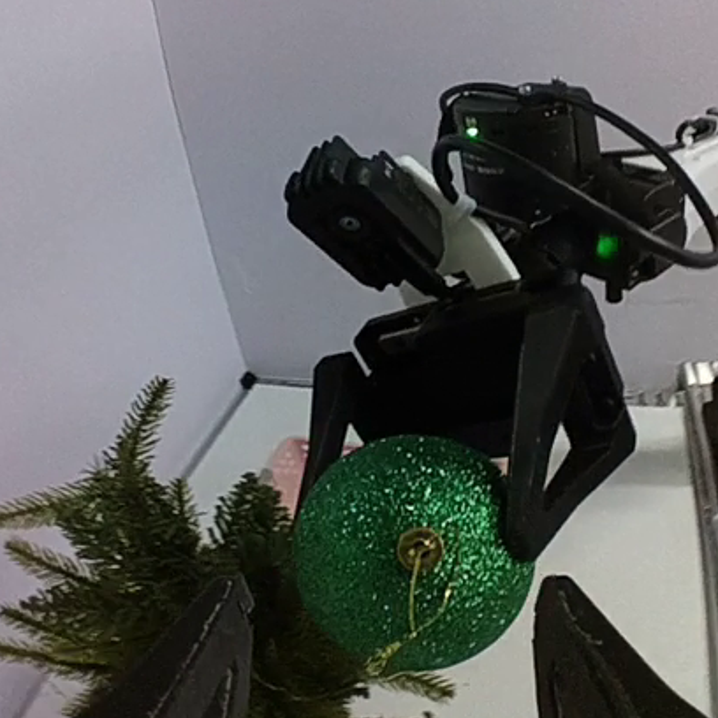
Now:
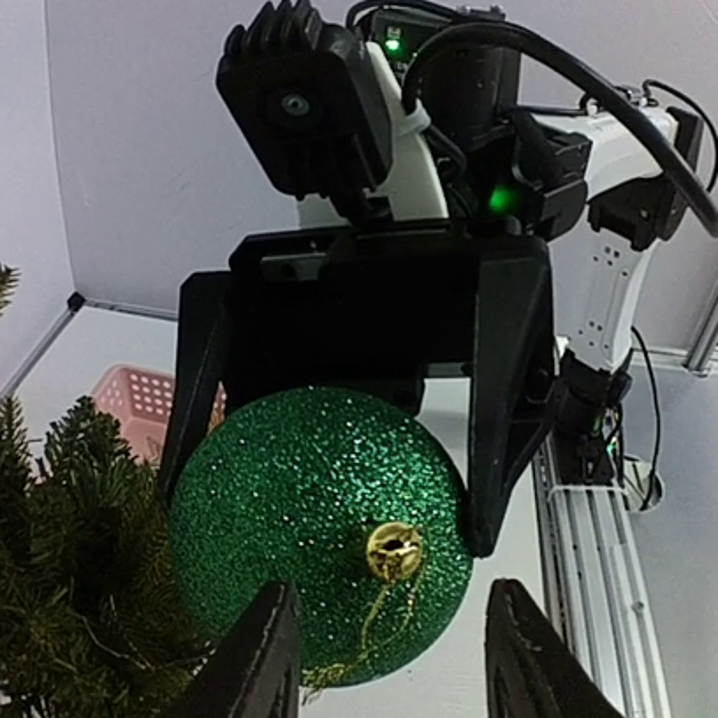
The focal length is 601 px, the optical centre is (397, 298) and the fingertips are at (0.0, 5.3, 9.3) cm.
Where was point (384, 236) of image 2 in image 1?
[465, 305]
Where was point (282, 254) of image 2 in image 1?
[396, 331]
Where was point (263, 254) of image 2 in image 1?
[380, 333]
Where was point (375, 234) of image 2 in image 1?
[459, 304]
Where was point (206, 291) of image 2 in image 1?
[332, 371]
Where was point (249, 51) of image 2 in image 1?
[300, 193]
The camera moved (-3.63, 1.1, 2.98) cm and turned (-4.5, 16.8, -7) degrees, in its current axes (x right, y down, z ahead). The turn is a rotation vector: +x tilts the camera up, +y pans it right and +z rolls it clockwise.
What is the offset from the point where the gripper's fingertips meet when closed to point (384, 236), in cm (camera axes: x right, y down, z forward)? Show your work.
Same point in image 1: (465, 305)
Lens distortion: small
Without the rotation = (465, 305) rotated by (4.5, -16.8, 7) degrees = (289, 255)
Shift in x = 289 − 384 = -95 px
Pixels from centre = 289 − 397 = -108 px
Depth = (focal length × move right − pixels from centre × move ahead) ÷ shift = (601 × (-3.63) − (-108) × 2.98) ÷ (-95) = (-2181.63 − (-321.84)) ÷ (-95) = -1859.79 ÷ (-95) = 19.6 cm
Right of the camera = (x − centre x) × depth ÷ focal length = (384 − 397) × 19.6 ÷ 601 = -0.4 cm
Down from the camera = (y − centre y) × depth ÷ focal length = (236 − 298) × 19.6 ÷ 601 = -2.0 cm
From the fingertips = (right, down, depth) − fingertips = (-0.4, -2.0, 19.6) − (0.0, 5.3, 9.3) = (-0.4, -7.3, 10.3) cm
Between the fingers? no
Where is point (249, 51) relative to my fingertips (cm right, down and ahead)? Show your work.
Same point in image 1: (300, 193)
Lens distortion: too large to triangulate
Estimated depth ≈ 13.0 cm
Right of the camera ≈ -3.5 cm
Down from the camera ≈ -5.8 cm
From the fingertips = (right, down, depth) − fingertips = (-3.5, -5.8, 13.0) − (0.0, 5.3, 9.3) = (-3.5, -11.1, 3.7) cm
Between the fingers? no
